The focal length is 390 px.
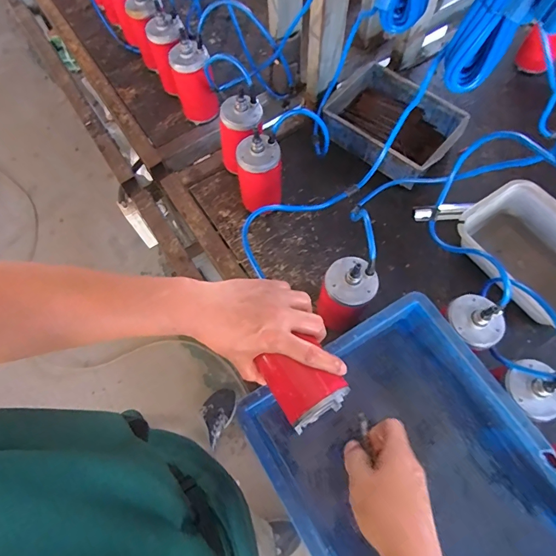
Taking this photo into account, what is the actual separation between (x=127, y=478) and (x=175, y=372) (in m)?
1.113

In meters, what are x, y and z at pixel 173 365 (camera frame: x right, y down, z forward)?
(-0.380, 0.315, 1.405)

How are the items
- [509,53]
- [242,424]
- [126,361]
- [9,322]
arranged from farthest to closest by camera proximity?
[126,361]
[509,53]
[242,424]
[9,322]

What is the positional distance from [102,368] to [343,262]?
1.159 metres

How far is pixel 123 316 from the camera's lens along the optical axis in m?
0.371

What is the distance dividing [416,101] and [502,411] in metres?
0.411

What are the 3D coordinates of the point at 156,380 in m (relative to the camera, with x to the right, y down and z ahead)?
(-0.435, 0.366, 1.390)

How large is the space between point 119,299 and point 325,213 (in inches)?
18.70

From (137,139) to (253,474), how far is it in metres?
1.054

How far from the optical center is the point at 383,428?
0.440 metres

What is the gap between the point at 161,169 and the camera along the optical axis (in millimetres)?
838

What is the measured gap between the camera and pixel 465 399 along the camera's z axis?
0.542 meters

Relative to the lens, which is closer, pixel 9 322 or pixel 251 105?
pixel 9 322

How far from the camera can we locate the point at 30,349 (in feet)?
1.168

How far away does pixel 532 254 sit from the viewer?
0.720 m

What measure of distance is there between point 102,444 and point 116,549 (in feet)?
0.358

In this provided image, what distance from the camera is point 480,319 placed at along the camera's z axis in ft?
1.679

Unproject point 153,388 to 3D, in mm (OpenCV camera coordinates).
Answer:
(-445, 392, 1379)

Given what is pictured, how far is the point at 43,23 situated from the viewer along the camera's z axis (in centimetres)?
180.8

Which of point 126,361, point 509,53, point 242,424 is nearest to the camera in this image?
point 242,424

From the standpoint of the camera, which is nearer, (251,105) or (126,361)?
(251,105)

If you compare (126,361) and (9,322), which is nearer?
(9,322)

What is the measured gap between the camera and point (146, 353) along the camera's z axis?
1415 millimetres
